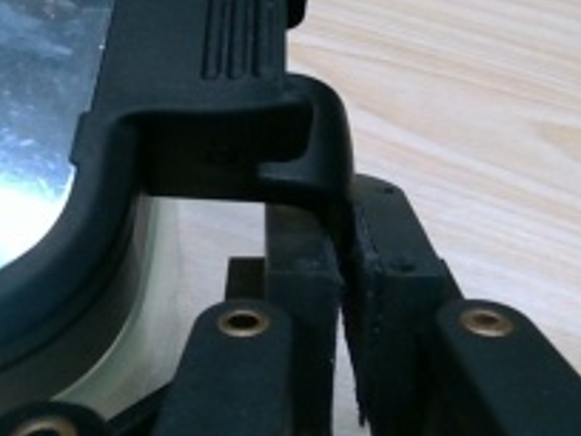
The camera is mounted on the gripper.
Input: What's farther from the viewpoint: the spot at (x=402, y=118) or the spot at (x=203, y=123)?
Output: the spot at (x=402, y=118)
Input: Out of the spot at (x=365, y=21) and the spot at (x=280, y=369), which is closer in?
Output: the spot at (x=280, y=369)
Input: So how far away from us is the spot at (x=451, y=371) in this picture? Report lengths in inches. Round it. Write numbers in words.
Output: three inches
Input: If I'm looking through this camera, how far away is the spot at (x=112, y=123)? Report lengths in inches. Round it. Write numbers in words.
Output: three inches
